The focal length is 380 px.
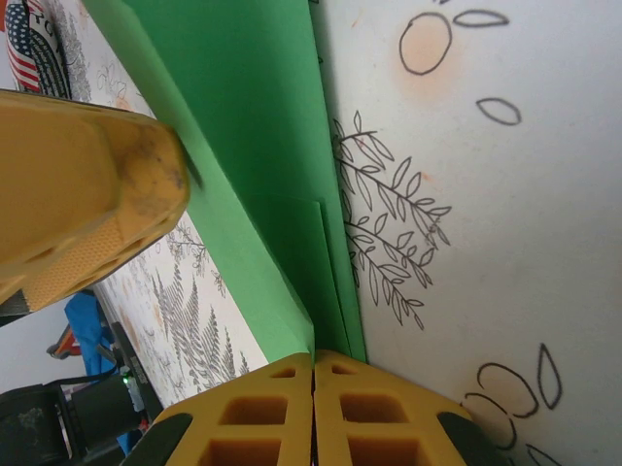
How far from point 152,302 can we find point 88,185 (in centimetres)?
22.7

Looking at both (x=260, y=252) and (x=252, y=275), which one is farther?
(x=252, y=275)

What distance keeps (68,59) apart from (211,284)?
0.753 feet

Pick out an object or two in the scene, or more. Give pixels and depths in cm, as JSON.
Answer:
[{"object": "sheet", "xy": [254, 146], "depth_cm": 8.5}]

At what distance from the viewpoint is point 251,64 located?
0.254ft

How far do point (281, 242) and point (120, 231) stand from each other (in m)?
0.036

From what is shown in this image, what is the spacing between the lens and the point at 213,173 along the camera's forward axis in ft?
0.282

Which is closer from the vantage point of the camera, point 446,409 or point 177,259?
point 446,409

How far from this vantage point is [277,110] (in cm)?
7.8

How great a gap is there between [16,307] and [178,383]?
0.601 feet

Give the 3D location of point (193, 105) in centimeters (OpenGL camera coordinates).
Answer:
(-2.5, 2.7, -8.1)

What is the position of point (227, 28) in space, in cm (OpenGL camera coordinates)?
(-1.7, 4.1, -7.6)

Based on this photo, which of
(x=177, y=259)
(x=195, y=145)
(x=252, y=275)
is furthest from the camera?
(x=177, y=259)

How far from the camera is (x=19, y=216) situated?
0.165 ft

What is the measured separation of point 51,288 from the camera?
0.098m

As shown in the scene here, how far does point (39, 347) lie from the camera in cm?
64.6

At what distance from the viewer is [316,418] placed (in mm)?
63

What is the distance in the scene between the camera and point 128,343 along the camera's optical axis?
17.30 inches
